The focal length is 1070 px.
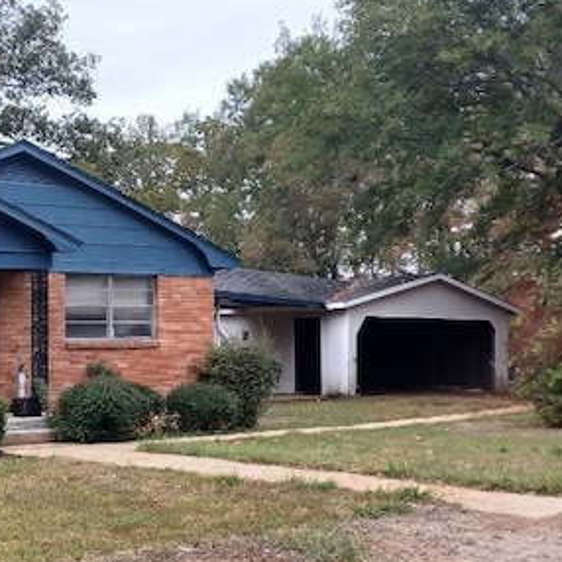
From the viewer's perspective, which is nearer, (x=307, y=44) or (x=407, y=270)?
(x=307, y=44)

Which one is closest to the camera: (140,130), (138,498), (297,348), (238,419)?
(138,498)

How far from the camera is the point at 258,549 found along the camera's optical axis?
706 cm

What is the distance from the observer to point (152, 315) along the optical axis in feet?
59.1

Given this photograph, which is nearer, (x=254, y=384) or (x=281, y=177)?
(x=254, y=384)

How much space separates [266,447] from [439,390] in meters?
18.3

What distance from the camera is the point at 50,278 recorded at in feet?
55.0

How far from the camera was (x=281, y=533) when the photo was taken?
7574 mm

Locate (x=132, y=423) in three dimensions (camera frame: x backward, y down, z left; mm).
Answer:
(-15582, 2106, 2195)

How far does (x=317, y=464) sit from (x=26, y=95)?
25.3m

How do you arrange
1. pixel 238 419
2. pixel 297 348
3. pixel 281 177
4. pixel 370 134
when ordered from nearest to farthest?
pixel 238 419 → pixel 370 134 → pixel 297 348 → pixel 281 177

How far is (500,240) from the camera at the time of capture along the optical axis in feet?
91.5

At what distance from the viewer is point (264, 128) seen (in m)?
28.9

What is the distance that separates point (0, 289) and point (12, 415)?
2.05 m

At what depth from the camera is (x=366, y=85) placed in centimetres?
2435

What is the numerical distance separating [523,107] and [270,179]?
60.0ft

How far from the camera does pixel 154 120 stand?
52.2 metres

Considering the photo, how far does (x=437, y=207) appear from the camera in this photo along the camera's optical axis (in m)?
26.6

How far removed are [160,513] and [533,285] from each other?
81.6ft

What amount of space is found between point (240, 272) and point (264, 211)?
12649 mm

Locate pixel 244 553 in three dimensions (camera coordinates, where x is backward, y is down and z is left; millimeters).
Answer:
(-6931, 1791, 238)

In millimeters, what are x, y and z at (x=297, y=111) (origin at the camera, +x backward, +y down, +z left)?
(-25603, -3989, -366)

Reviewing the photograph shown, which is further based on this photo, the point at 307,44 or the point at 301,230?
the point at 301,230
